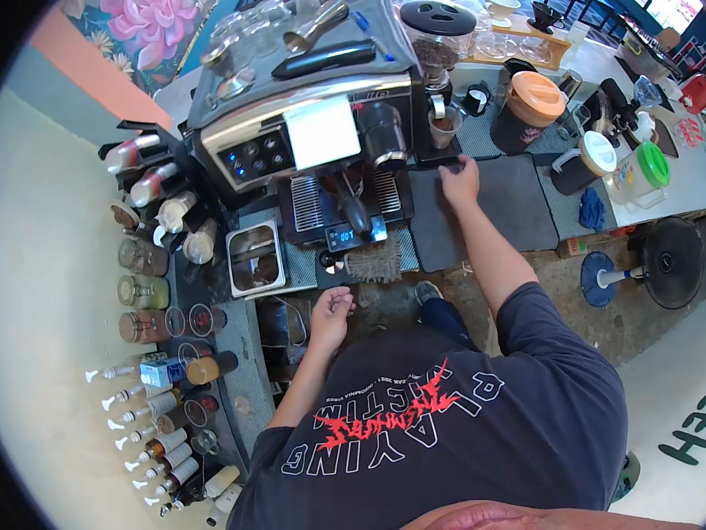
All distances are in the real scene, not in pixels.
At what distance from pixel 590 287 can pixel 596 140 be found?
4.678 ft

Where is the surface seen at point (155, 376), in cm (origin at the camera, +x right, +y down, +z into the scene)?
(-57.0, 31.1, 56.7)

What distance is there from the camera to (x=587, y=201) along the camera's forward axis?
0.606m

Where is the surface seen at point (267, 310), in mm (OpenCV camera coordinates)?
(-431, 223, 1300)

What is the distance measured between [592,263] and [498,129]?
1.450 m

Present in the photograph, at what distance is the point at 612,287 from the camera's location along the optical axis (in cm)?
127.8

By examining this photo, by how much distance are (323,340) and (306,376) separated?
0.266 ft

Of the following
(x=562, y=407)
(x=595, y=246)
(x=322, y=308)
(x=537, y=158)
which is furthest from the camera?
(x=595, y=246)

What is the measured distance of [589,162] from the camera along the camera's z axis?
0.458 m

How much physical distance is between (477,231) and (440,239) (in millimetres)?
206

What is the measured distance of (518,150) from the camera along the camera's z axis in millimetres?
668

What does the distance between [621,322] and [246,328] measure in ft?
7.834

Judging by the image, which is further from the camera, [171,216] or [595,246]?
[595,246]

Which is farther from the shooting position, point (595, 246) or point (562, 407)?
point (595, 246)

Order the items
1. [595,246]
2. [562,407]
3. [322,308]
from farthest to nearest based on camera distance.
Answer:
1. [595,246]
2. [322,308]
3. [562,407]

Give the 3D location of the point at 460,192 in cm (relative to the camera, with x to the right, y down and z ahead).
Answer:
(23.3, -15.9, 55.0)

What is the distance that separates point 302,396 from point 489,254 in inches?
17.73

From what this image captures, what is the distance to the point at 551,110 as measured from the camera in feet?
1.463

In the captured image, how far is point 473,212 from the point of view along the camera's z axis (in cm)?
52.5

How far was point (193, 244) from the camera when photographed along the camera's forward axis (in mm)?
665

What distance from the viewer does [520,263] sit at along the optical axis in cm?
43.0

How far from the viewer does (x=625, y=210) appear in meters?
0.605

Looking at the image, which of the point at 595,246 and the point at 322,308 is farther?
the point at 595,246
